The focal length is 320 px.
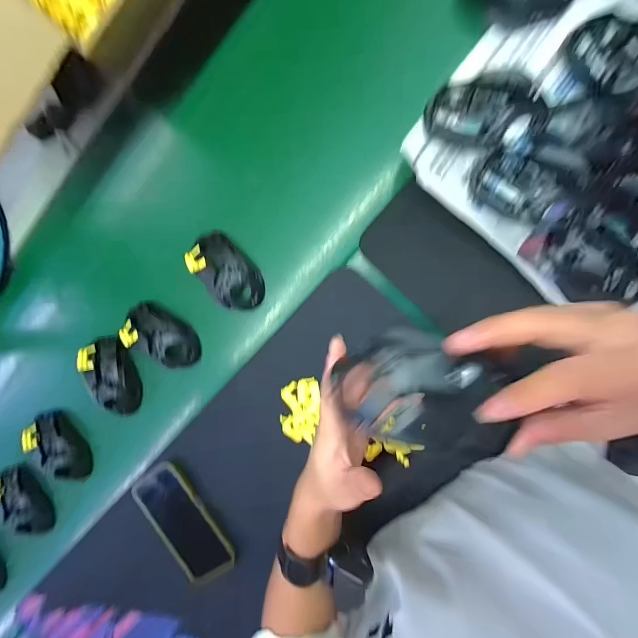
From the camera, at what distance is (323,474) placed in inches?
10.37

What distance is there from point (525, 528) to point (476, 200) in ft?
1.034

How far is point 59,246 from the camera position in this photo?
1.651 ft

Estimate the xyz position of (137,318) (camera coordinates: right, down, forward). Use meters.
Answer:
(-0.252, -0.001, 0.441)

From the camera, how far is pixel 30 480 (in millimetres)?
495

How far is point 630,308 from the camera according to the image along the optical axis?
34.2 centimetres

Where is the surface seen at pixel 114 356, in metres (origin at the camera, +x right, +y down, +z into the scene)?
(-0.285, 0.052, 0.443)

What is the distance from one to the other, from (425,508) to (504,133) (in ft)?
1.380

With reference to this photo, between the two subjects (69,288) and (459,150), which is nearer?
(459,150)

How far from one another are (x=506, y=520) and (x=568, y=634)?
0.088 meters

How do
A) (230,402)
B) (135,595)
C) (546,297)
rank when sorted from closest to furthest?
(546,297) → (230,402) → (135,595)

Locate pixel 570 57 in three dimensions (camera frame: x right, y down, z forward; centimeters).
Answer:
(26.3, -27.3, 33.1)

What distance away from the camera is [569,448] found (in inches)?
14.61

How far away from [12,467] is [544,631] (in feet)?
2.260

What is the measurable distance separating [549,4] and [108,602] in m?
0.943

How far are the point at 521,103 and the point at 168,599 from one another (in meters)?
0.787

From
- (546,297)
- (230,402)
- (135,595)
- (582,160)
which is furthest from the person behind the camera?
(135,595)

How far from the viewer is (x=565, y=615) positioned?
7.45 inches

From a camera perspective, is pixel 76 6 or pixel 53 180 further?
pixel 53 180

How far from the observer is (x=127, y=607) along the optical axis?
1.577ft

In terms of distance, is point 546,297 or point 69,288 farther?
point 69,288

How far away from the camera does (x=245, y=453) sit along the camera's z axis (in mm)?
417

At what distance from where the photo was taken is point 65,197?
47.9cm
